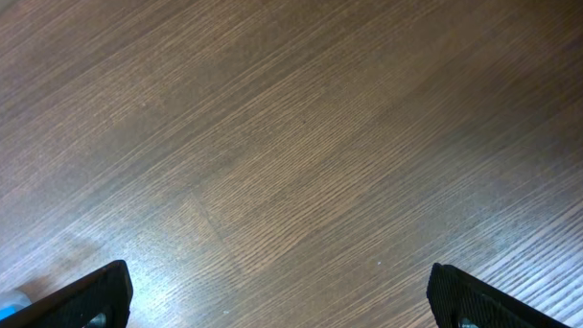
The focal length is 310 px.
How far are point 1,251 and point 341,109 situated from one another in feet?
1.237

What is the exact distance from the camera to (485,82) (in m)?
0.299

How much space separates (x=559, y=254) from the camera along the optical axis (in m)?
0.284

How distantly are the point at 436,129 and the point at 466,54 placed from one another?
3.18 inches

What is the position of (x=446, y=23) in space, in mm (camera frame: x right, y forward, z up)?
(153, 306, 139)

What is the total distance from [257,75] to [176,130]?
0.099 metres

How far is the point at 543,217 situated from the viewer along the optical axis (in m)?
0.287

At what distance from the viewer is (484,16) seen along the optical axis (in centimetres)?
30.4

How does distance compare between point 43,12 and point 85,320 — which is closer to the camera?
point 85,320

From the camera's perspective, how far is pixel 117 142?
0.316m

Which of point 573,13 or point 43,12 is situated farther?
point 43,12

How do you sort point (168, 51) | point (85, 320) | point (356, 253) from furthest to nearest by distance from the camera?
point (168, 51) → point (356, 253) → point (85, 320)

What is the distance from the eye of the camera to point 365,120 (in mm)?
303

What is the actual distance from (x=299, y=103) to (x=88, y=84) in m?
0.224

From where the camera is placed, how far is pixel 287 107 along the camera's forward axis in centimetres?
30.9

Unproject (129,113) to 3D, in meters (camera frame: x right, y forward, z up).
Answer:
(-0.167, 0.318, 0.052)

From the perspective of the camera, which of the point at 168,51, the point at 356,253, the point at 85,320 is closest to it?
the point at 85,320

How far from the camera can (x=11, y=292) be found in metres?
0.310

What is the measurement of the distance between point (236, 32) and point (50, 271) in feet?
1.015

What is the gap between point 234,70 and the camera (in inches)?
12.38

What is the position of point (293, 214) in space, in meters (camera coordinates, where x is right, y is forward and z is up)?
(0.002, 0.301, -0.049)

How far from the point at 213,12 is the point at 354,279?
11.88 inches
